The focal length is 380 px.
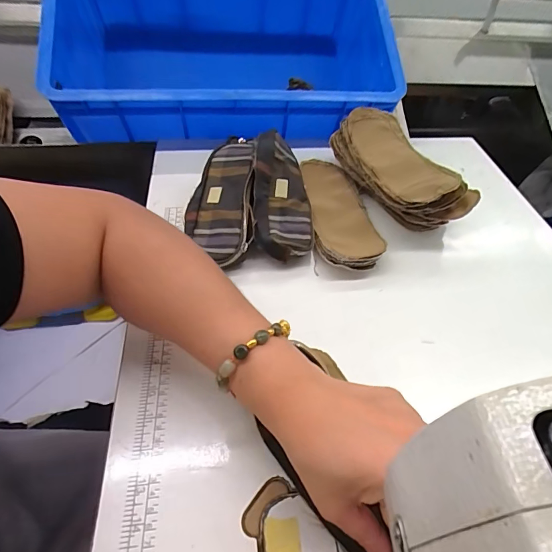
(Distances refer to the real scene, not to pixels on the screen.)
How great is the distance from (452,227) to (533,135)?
1.686 m

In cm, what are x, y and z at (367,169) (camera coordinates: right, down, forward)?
(11.9, -13.7, 48.9)

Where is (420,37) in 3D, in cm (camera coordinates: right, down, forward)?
(35.6, -58.4, 93.7)

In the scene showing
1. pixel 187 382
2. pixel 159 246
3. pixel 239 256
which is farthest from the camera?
pixel 239 256

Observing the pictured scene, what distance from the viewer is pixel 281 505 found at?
0.271 meters

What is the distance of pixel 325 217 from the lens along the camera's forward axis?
0.484 meters

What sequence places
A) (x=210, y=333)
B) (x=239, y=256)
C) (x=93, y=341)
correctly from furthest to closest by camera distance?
1. (x=93, y=341)
2. (x=239, y=256)
3. (x=210, y=333)

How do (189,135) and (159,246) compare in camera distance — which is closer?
(159,246)

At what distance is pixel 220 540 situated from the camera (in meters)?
0.257

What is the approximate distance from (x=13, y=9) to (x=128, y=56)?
221 mm

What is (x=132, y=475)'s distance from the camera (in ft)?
0.921

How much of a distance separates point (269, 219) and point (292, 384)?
0.241 meters

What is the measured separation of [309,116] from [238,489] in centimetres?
52.5

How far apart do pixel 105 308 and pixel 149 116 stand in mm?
395

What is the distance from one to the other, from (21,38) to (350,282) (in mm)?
829

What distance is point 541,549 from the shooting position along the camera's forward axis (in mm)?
78

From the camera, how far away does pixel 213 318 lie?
0.271 meters

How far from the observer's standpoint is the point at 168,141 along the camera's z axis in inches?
23.96

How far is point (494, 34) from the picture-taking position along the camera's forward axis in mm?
908

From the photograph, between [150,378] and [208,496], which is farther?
[150,378]

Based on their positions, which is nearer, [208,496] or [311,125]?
[208,496]

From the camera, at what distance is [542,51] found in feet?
2.990

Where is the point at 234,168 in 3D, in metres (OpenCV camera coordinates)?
(-0.050, -0.131, 0.471)
